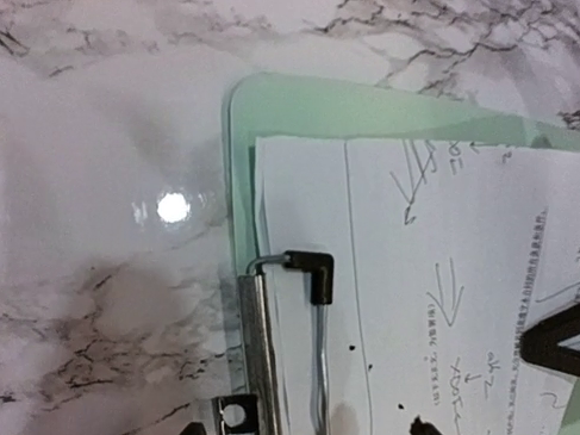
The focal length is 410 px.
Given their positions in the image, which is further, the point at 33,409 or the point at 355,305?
the point at 355,305

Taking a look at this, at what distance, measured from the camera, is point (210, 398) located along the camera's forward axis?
0.376 feet

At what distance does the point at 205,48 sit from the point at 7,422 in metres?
0.136

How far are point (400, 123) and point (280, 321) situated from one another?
0.286 feet

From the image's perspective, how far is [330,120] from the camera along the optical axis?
13.9cm

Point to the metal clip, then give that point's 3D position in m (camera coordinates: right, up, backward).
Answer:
(323,360), at (0.010, -0.045, -0.123)

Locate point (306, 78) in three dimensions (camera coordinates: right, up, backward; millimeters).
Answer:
(6, 49, -138)

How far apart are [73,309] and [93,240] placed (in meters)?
0.021

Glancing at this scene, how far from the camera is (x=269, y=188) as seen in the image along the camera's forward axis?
5.06 inches

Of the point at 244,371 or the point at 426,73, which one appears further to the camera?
the point at 426,73

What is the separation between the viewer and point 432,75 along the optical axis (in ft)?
0.523

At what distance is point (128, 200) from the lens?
11.4 cm

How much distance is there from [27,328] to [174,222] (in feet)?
0.182

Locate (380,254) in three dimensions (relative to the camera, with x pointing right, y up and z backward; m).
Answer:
(0.032, -0.013, -0.139)

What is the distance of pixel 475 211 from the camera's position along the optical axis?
154mm

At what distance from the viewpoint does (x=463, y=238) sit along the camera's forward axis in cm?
15.2

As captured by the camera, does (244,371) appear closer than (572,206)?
Yes

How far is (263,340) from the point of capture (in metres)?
0.114
